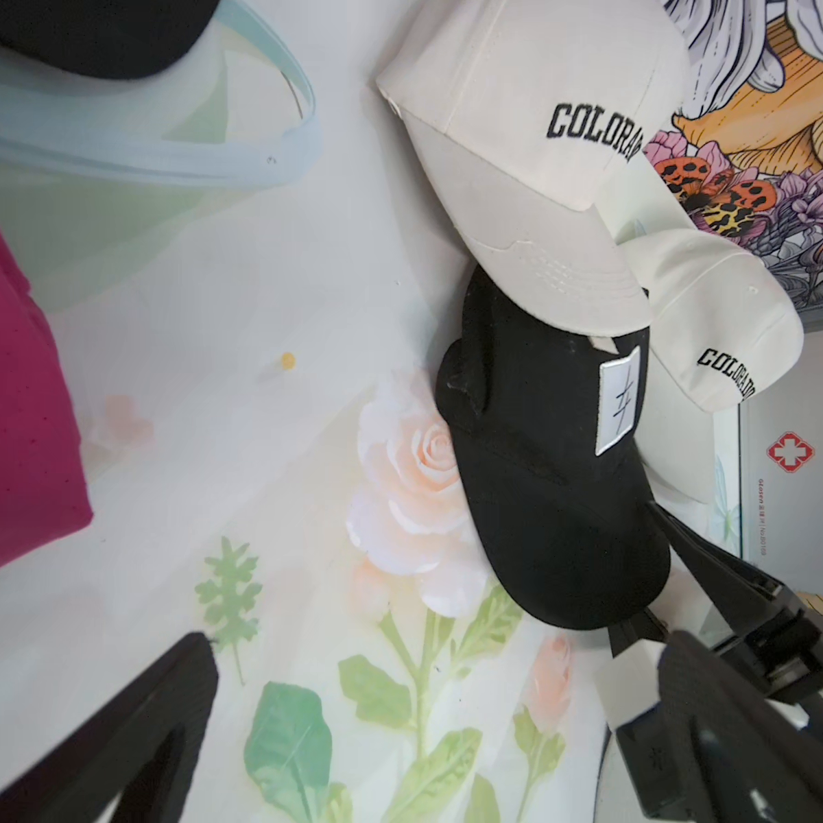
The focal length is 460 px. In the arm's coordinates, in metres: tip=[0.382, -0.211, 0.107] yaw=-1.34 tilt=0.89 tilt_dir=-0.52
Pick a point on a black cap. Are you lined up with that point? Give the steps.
Black cap: at (541, 401)
Going straight down, the gripper lands at: (266, 572)
Error right in the picture ≈ 0.115 m
Error up in the picture ≈ 0.066 m
Picture right, in the arm's axes = (cos(yaw), sin(yaw)) = (cos(-1.34), sin(-1.34)) = (0.229, -0.973)
Picture up, in the arm's axes = (-sin(yaw), cos(yaw)) = (0.973, 0.229)
Move = error right · picture right + error up · picture up = 0.115 · (0.229, -0.973) + 0.066 · (0.973, 0.229) = (0.091, -0.097) m
Goal = tip + move = (0.382, -0.211) + (0.091, -0.097) = (0.473, -0.308) m
Distance to move = √(0.091² + (-0.097)²) = 0.133 m
Lined up (within 0.02 m)? 0.133 ≥ 0.02, so no
